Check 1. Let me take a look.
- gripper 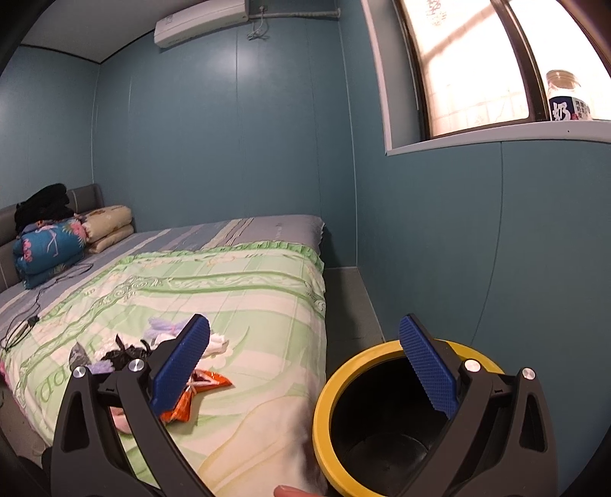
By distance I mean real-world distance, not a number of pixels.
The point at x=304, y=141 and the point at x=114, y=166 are one hundred ninety-three centimetres apart.
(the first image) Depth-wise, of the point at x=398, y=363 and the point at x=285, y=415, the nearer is the point at x=285, y=415.
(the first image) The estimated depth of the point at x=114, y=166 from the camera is one hundred sixty-nine centimetres.
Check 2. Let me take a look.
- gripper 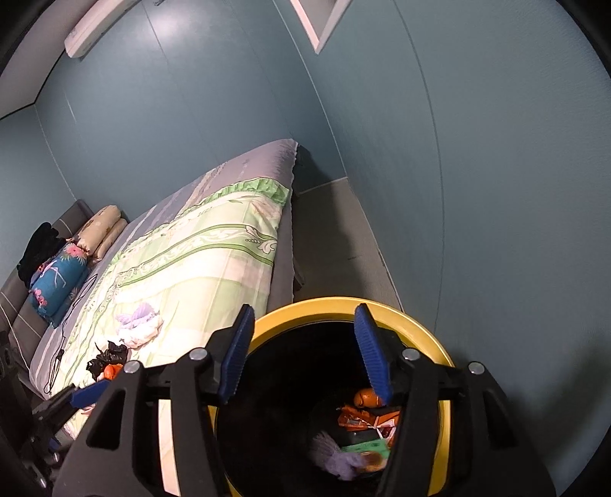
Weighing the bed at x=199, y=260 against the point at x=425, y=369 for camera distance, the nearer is the point at x=425, y=369.
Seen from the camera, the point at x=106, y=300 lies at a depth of sixty-three centimetres.
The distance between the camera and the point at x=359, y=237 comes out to one hundred seventeen centimetres.
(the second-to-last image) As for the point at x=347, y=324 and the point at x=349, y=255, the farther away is the point at x=349, y=255.
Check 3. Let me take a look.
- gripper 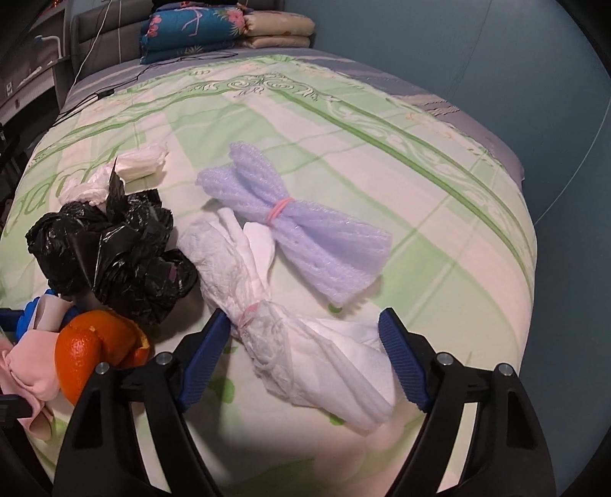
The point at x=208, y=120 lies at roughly twenty-eight centimetres from the camera.
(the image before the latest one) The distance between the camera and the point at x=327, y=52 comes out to forty-five centimetres.
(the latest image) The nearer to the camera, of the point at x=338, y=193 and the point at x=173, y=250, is the point at x=173, y=250.
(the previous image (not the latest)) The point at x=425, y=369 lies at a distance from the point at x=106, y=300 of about ninety-nine centimetres.
